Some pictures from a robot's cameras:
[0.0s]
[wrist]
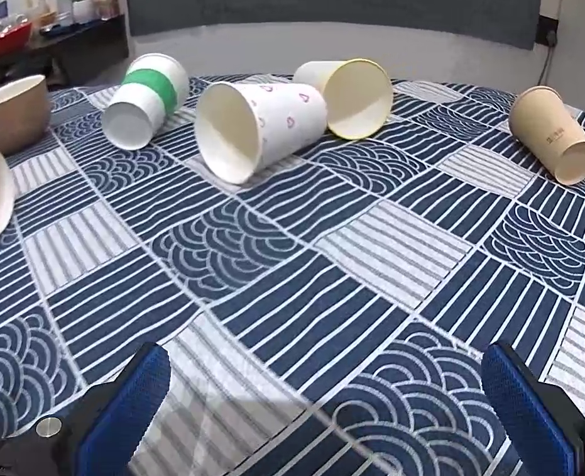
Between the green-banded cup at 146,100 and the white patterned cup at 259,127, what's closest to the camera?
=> the white patterned cup
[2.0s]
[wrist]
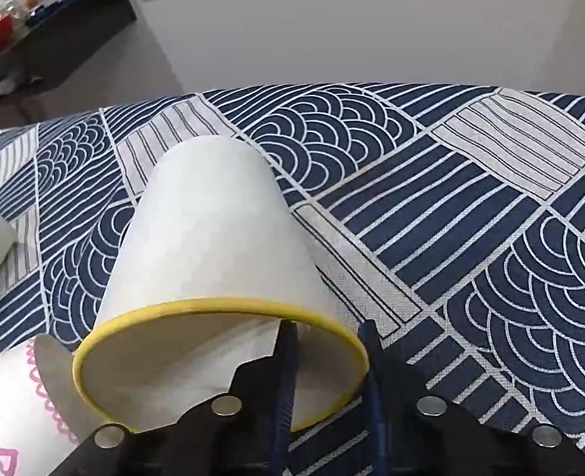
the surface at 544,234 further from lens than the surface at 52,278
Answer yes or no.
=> no
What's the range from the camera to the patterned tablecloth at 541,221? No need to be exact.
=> 141mm
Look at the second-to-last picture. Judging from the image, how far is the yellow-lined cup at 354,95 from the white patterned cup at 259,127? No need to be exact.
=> 121mm
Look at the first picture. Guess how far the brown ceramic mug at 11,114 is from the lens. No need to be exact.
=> 326mm
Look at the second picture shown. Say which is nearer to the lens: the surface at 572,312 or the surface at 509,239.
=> the surface at 572,312
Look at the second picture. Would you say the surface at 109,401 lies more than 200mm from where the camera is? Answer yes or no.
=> no
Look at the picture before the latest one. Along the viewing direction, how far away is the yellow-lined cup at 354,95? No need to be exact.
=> 324mm
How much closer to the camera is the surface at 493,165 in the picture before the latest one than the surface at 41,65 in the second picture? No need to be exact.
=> 276mm
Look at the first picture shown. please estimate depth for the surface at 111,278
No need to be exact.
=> 211mm
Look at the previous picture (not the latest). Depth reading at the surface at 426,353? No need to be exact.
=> 170mm
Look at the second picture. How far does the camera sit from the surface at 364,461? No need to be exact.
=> 105mm
